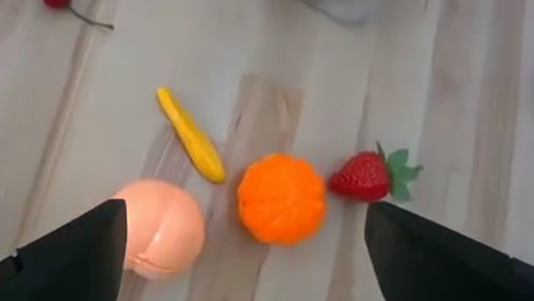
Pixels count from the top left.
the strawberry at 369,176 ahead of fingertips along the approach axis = 151mm.
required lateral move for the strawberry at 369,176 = Right.
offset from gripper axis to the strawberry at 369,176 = Right by 87mm / down by 57mm.
